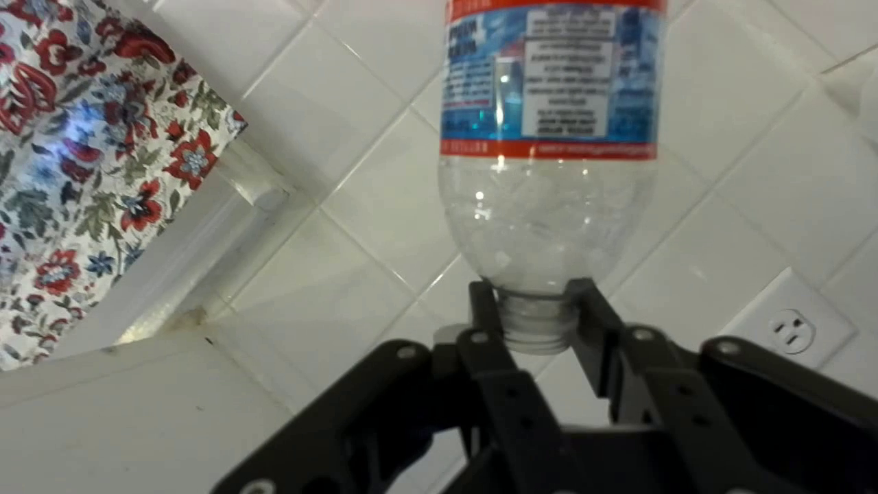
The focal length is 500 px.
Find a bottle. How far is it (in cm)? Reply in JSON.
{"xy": [553, 64], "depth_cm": 12.7}
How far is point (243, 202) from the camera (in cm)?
39.1
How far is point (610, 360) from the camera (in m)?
0.13
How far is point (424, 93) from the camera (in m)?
0.40
